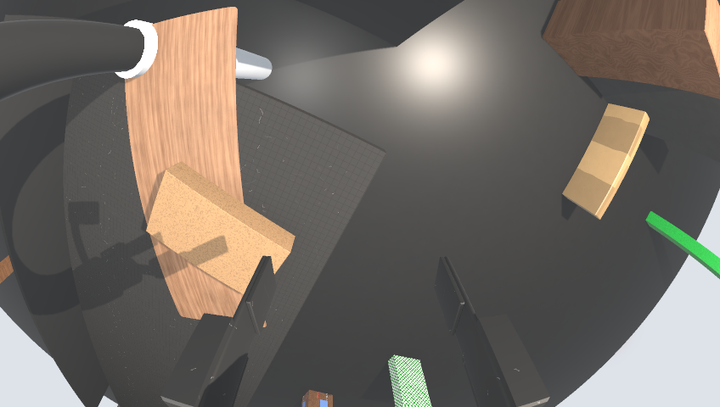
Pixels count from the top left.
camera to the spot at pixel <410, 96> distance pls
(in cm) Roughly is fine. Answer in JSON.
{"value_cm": 103}
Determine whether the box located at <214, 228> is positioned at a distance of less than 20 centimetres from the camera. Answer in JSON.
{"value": false}
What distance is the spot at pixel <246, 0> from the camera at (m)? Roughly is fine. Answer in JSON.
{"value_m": 0.83}
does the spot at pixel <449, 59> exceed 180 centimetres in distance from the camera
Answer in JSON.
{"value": false}
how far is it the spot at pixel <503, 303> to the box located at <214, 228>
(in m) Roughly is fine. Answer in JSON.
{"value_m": 1.71}
